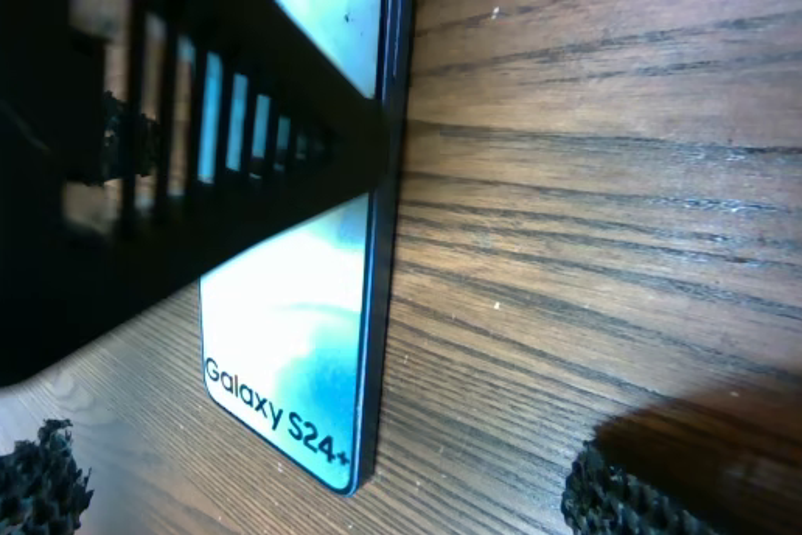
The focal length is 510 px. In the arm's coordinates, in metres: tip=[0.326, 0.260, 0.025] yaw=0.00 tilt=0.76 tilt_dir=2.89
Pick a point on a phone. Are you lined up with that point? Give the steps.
Phone: at (294, 304)
Going straight down, the gripper lands at: (438, 395)
Error right in the picture: about -0.046 m
Error up in the picture: about 0.014 m
Picture right, in the arm's axes = (cos(yaw), sin(yaw)) = (cos(0.00), sin(0.00)) = (1.000, 0.000)
Picture up, in the arm's axes = (-sin(yaw), cos(yaw)) = (0.000, 1.000)
Move = error right * picture right + error up * picture up = -0.046 * (1.000, 0.000) + 0.014 * (0.000, 1.000) = (-0.046, 0.014) m
New position = tip + move = (0.326, 0.260) + (-0.046, 0.014) = (0.280, 0.274) m
Length of the move = sqrt((-0.046)^2 + 0.014^2) = 0.048 m
Lined up (within 0.02 m)? 0.048 >= 0.02, so no
